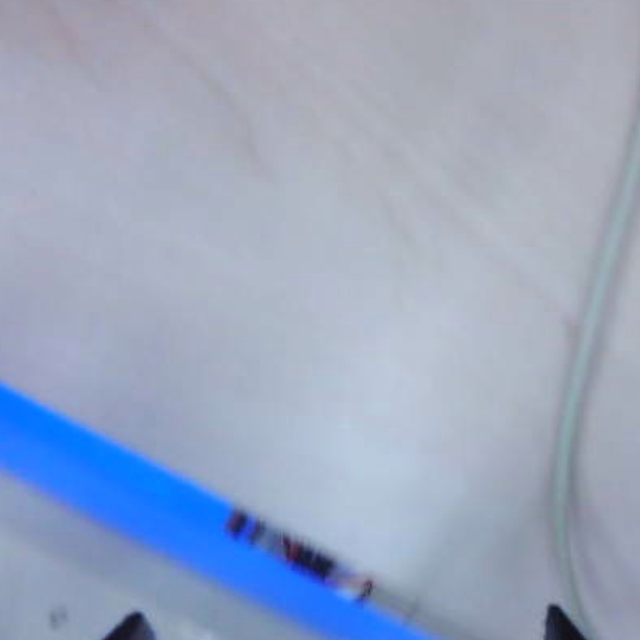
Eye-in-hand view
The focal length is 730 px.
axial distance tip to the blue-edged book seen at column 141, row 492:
10.1 cm
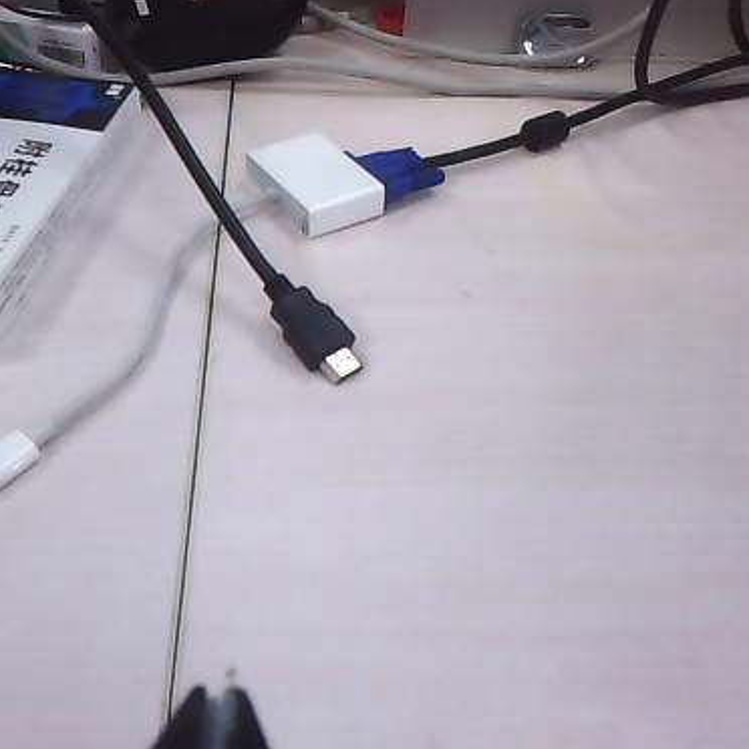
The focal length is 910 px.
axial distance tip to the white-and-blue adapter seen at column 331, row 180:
32.1 cm
